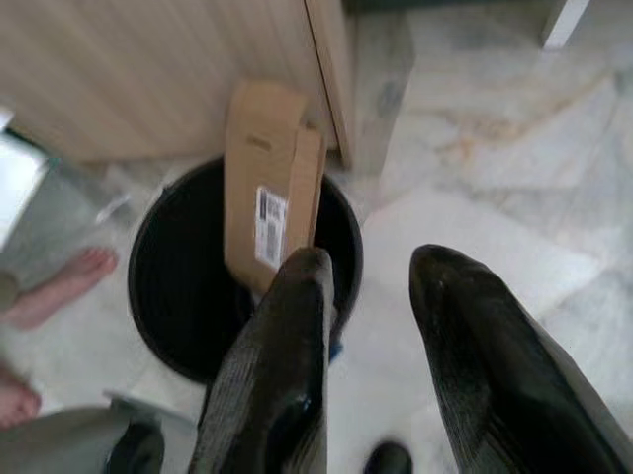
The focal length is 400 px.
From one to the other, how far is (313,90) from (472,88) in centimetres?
39.9

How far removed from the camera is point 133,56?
49.4 centimetres

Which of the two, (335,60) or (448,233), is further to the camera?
(448,233)

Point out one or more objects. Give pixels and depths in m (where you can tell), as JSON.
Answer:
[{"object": "black rubbish bin", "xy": [167, 287]}, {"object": "tall cardboard box", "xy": [265, 188], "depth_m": 0.457}]

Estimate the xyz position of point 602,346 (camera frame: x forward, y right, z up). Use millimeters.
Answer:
(640, 464, -184)

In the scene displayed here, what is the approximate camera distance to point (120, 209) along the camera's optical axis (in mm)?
868

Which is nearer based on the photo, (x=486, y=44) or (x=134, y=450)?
(x=134, y=450)

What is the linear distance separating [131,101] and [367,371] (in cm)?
56.9

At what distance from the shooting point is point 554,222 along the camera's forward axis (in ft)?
2.273

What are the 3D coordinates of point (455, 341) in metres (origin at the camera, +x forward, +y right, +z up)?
(0.070, 0.025, -0.019)

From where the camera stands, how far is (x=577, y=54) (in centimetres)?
76.7

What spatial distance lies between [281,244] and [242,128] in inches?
5.39

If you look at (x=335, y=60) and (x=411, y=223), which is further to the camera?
(x=411, y=223)

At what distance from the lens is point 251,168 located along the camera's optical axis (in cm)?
46.0

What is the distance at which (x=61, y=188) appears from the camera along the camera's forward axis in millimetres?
906

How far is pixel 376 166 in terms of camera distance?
2.547 ft

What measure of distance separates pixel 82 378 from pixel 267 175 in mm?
644

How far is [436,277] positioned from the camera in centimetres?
7.9
